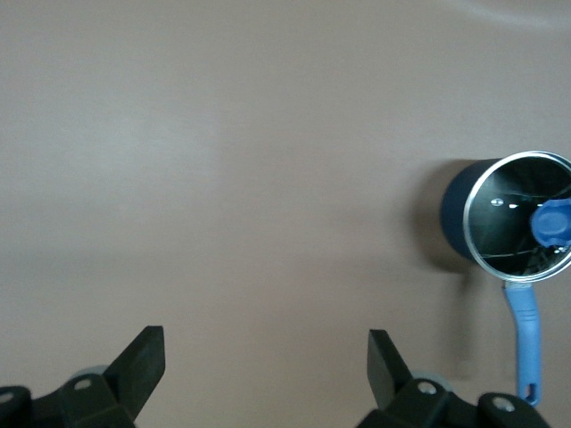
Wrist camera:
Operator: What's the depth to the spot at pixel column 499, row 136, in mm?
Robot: 520 mm
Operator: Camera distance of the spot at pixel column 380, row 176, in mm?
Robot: 520 mm
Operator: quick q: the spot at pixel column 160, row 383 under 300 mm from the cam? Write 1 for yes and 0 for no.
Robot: 0
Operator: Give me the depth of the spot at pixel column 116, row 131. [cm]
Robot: 50.0 cm
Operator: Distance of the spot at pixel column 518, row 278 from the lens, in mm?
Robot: 461 mm
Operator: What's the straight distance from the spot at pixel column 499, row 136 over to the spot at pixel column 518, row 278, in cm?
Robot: 21.3 cm
